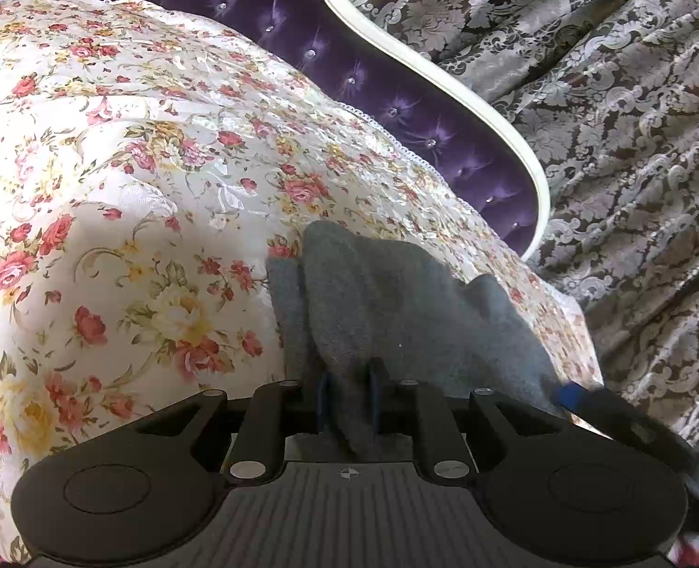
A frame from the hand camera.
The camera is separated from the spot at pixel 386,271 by 20.6 centimetres.
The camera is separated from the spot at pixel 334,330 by 15.1 centimetres.
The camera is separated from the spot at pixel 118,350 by 10.0 centimetres.
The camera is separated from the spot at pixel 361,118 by 54.4 centimetres.
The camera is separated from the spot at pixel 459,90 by 55.4 centimetres.
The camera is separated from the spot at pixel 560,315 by 68.3 centimetres.
